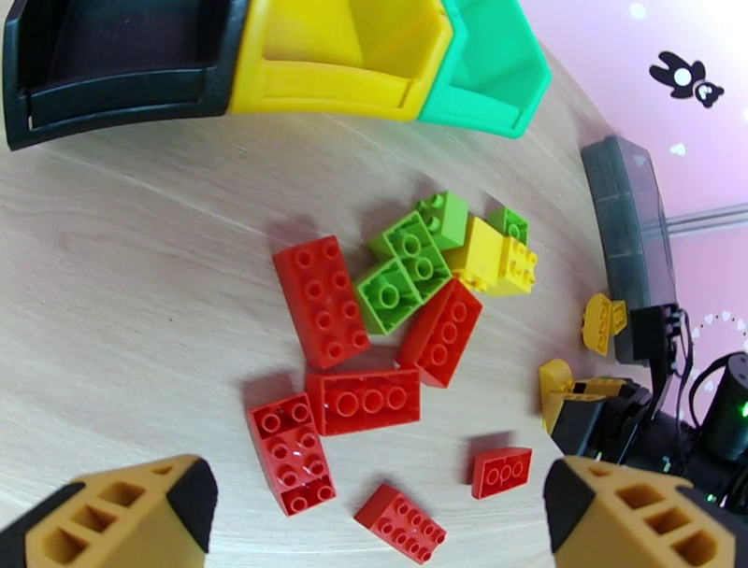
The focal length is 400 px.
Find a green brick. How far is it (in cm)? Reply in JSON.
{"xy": [445, 211], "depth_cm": 23.8}
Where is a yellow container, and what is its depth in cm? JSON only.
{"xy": [365, 58], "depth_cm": 23.6}
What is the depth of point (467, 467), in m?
0.274
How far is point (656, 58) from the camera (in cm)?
36.4
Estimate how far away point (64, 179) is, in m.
0.141
